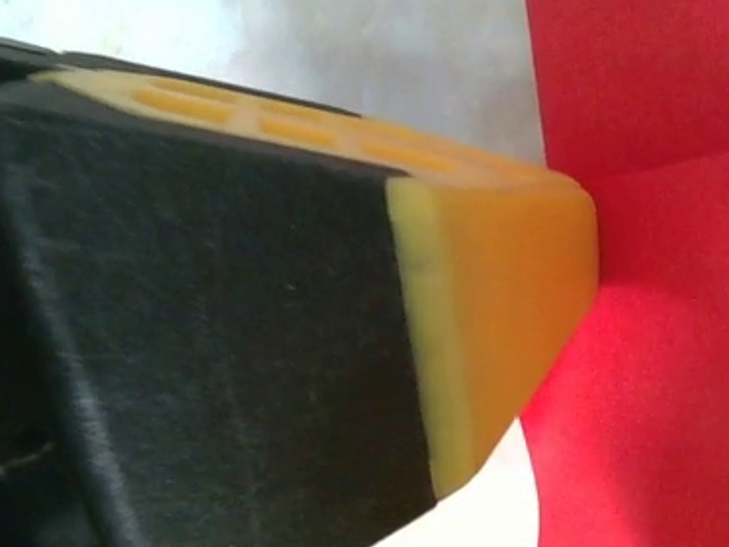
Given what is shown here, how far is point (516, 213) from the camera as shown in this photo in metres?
0.087

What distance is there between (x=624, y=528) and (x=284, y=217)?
0.079 meters

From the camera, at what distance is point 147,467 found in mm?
64

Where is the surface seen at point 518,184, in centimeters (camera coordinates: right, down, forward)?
(1.8, -1.1, 9.0)

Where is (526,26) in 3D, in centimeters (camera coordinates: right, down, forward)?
(2.5, -3.7, 11.6)

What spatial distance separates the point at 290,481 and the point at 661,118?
0.222 ft

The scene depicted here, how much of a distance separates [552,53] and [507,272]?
0.044m

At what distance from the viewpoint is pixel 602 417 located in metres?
0.115

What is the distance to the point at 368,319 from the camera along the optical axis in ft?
0.242

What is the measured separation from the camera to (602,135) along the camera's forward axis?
0.108 m

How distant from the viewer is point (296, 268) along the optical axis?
0.069 meters

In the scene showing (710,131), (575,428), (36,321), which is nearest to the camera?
(36,321)

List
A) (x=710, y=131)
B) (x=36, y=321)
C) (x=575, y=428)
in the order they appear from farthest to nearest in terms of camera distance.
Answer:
(x=575, y=428) > (x=710, y=131) > (x=36, y=321)

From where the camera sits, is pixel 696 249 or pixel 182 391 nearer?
pixel 182 391

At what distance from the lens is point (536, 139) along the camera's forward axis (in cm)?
11.8

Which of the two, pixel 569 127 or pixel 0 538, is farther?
pixel 569 127

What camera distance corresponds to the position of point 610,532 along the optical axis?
0.116m

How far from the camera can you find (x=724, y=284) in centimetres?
9.6

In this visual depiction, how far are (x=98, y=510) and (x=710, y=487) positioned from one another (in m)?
0.080

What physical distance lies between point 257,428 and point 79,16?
0.744 ft

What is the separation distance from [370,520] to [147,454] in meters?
0.026

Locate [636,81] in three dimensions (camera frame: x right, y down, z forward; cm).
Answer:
(3.7, -2.6, 10.3)

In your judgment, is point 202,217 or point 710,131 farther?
point 710,131
